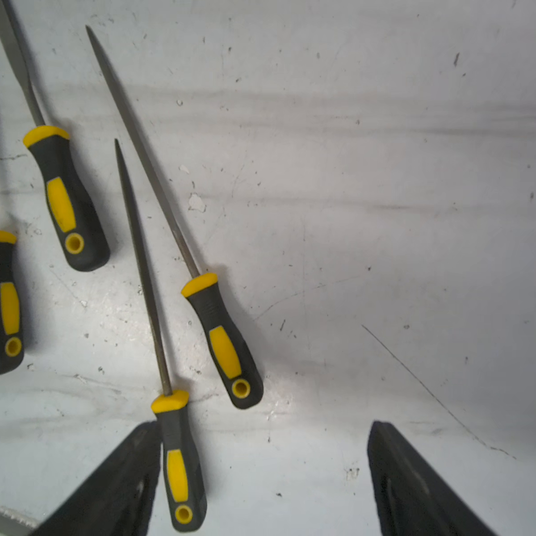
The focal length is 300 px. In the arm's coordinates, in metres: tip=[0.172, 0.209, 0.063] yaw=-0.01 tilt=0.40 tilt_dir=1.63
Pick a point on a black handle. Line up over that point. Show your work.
Black handle: pixel (78, 229)
Where the gripper would land: (272, 371)
Gap right in the picture ≈ -0.084 m
Gap up in the picture ≈ 0.063 m
Picture right, in the arm's axes = (cos(yaw), sin(yaw)) = (cos(-0.01), sin(-0.01)) = (1.000, -0.010)
Picture up, in the arm's axes = (-sin(yaw), cos(yaw)) = (0.010, 1.000)
Move = gap right × picture right + gap up × picture up = -0.084 × (1.000, -0.010) + 0.063 × (0.010, 1.000) = (-0.083, 0.064) m
Goal = tip + move = (0.172, 0.209) + (-0.083, 0.064) = (0.089, 0.273) m
Distance to move = √((-0.083)² + 0.064²) = 0.105 m
Already lined up (within 0.02 m)? 0.105 ≥ 0.02, so no
